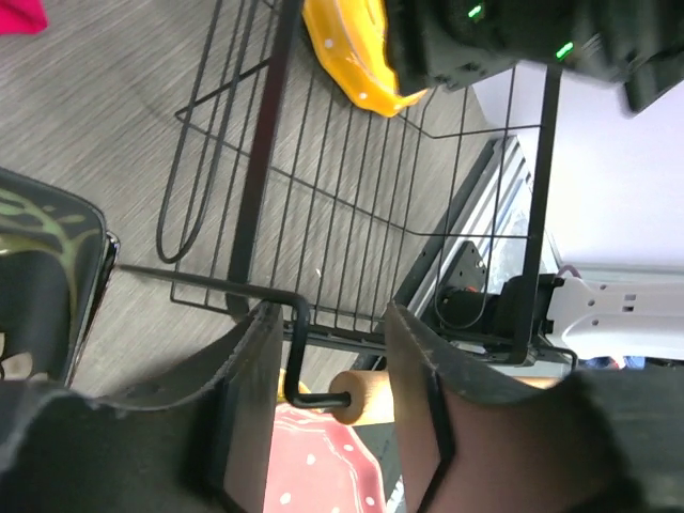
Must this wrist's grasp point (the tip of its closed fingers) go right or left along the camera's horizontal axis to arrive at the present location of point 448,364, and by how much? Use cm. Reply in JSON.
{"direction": "right", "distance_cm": 2.5}

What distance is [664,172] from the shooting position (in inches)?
22.02

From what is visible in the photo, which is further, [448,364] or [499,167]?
[499,167]

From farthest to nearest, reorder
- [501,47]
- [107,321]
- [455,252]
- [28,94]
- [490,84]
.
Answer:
[490,84]
[455,252]
[107,321]
[28,94]
[501,47]

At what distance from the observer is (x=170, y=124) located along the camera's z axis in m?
0.28

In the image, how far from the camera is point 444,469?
7.3 cm

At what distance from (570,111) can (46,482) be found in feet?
2.18

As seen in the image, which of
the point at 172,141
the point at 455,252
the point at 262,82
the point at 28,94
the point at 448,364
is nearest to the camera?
the point at 448,364

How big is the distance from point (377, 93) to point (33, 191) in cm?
28.1

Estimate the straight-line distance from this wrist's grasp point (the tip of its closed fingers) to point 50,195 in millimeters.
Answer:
156

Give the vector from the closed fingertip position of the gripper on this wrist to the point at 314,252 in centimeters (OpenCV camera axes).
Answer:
(-2.2, -2.4, 22.6)

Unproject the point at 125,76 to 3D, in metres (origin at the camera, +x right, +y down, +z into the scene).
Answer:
(-0.139, -0.116, 0.265)

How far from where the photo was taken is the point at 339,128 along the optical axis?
0.39m

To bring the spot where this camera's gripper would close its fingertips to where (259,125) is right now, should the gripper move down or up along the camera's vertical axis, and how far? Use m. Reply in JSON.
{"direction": "up", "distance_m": 0.069}

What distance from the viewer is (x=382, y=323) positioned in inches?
17.24

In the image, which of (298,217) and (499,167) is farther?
(499,167)

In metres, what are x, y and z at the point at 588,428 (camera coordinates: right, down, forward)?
(0.022, 0.015, 0.038)

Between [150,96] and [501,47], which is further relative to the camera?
[150,96]

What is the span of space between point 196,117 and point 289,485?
0.27m

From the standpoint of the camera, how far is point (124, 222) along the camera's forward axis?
267mm

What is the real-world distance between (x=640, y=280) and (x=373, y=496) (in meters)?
0.59

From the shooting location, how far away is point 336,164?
389 millimetres

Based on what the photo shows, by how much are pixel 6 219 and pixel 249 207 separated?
130 millimetres

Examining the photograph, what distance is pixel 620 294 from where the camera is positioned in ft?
1.14

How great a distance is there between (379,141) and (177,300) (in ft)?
0.83

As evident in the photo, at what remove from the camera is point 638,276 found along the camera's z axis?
68.1cm

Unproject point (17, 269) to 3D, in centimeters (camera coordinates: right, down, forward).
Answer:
(-15.8, 0.5, 20.1)
